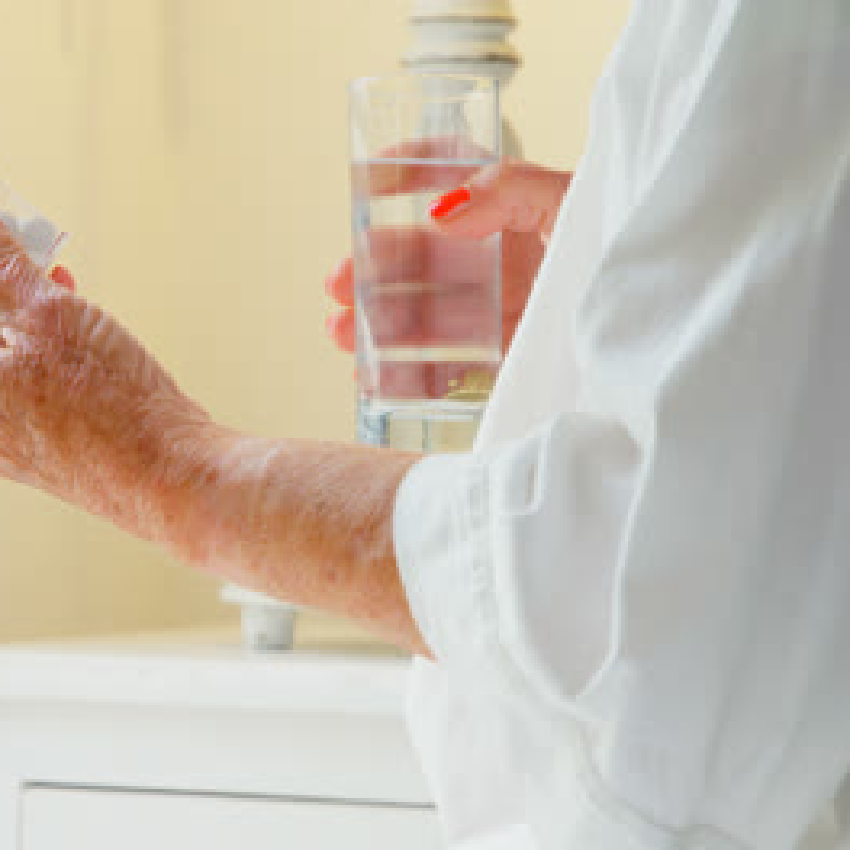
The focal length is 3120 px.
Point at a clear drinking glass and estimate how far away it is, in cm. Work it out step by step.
Pixel: (423, 262)
Edges: (420, 75), (426, 449)
Span in the image = sqrt((426 - 420)^2 + (449 - 75)^2) = 374 px
Actual span: about 14.5 cm
Depth = focal length * actual span / span in the image = 3120 * 14.5 / 374 = 121.0 cm
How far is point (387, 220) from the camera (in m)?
1.214
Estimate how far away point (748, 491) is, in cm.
84.0
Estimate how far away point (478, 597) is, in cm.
86.8
